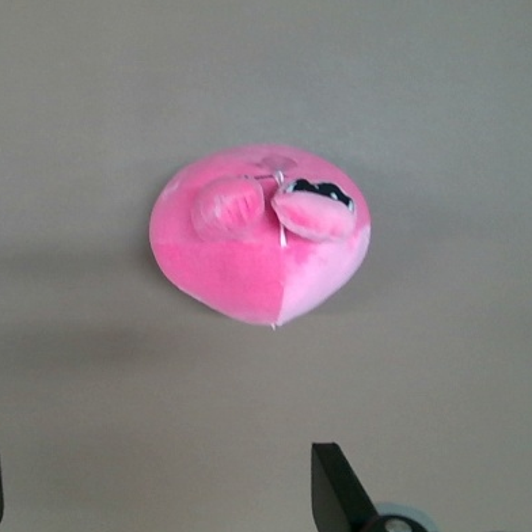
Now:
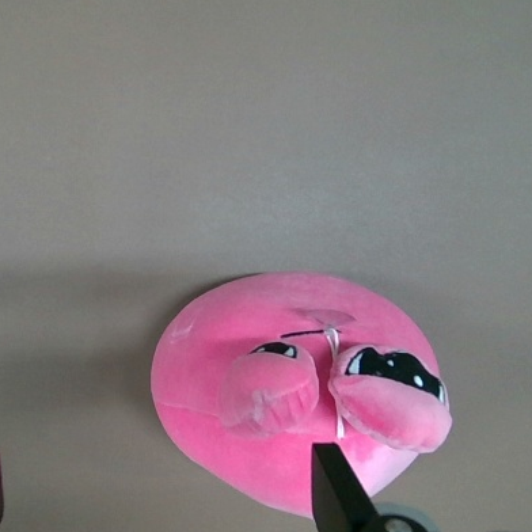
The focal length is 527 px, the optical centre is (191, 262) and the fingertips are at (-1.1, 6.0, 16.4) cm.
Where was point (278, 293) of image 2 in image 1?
[243, 154]
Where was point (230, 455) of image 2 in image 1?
[205, 268]
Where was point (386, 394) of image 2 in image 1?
[307, 200]
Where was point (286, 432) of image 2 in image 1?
[243, 242]
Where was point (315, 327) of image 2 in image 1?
[268, 173]
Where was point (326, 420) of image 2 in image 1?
[272, 232]
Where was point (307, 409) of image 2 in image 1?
[253, 211]
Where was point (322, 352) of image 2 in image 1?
[271, 187]
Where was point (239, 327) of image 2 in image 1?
[211, 176]
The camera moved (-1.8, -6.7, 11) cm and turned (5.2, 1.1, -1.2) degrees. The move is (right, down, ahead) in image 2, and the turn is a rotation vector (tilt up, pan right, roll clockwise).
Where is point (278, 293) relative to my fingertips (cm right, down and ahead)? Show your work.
Match in image 1: (243, 154)
Lens distortion: small
Without the rotation = (243, 154) rotated by (-5.2, -1.1, 1.2) degrees = (234, 204)
Disparity in y = 204 - 293 = -89 px
Pixels from centre = 204 - 262 = -58 px
Depth = (focal length * move down - pixels from centre * move ahead) / disparity = (527 * (-6.7) - (-58) * 11) / (-89) = (-3530.9 - (-638)) / (-89) = -2892.9 / (-89) = 32.5 cm
Right of the camera = (x - centre x) * depth / focal length = (278 - 191) * 32.5 / 527 = 5.4 cm
Down from the camera = (y - centre y) * depth / focal length = (293 - 262) * 32.5 / 527 = 1.9 cm
From the fingertips = (right, down, depth) - fingertips = (5.4, 1.9, 32.5) - (-1.1, 6.0, 16.4) = (6.5, -4.1, 16.1) cm
Would the fingertips close on that exact spot? no
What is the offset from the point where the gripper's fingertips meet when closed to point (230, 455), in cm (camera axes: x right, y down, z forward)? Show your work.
Match in image 1: (205, 268)
Lens distortion: small
Without the rotation = (205, 268) rotated by (-5.2, -1.1, 1.2) degrees = (194, 316)
Disparity in y = 316 - 455 = -139 px
Pixels from centre = 316 - 262 = 54 px
Depth = (focal length * move down - pixels from centre * move ahead) / disparity = (527 * (-6.7) - 54 * 11) / (-139) = (-3530.9 - 594) / (-139) = -4124.9 / (-139) = 29.7 cm
Right of the camera = (x - centre x) * depth / focal length = (230 - 191) * 29.7 / 527 = 2.2 cm
Down from the camera = (y - centre y) * depth / focal length = (455 - 262) * 29.7 / 527 = 10.9 cm
From the fingertips = (right, down, depth) - fingertips = (2.2, 10.9, 29.7) - (-1.1, 6.0, 16.4) = (3.3, 4.9, 13.3) cm
Would the fingertips close on that exact spot? no
